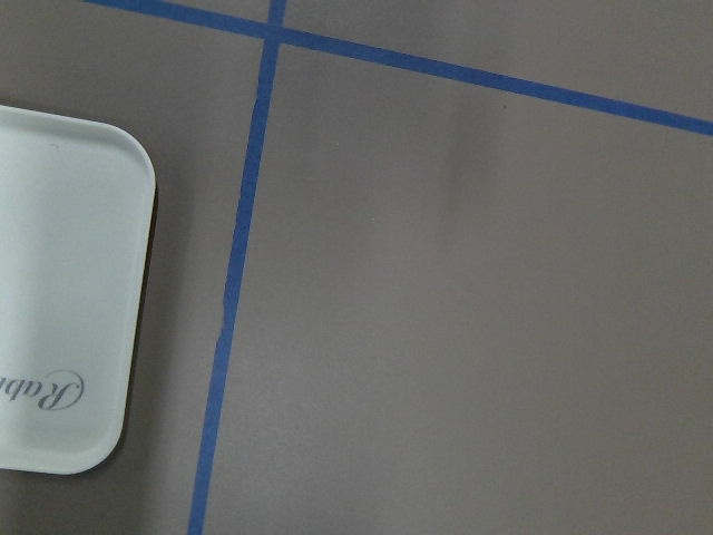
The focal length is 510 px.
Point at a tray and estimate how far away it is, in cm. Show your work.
Position in the image: (67, 279)
Opposite edges: (77, 119), (77, 473)
Size in the image = 473 - 119 = 354 px
Actual size ≈ 22.2 cm
Distance = focal length × actual size / size in the image = 510 × 22.2 / 354 = 32.0 cm
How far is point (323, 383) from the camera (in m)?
0.35
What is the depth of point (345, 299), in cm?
35.0
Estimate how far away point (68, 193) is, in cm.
31.9
